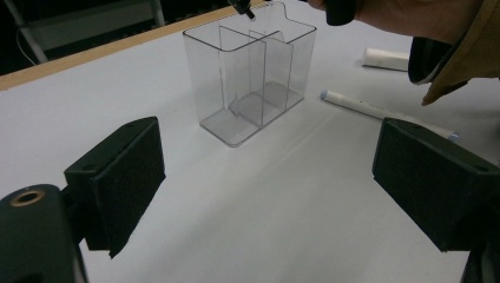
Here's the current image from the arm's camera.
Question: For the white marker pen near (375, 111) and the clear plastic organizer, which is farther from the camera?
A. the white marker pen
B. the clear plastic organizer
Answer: A

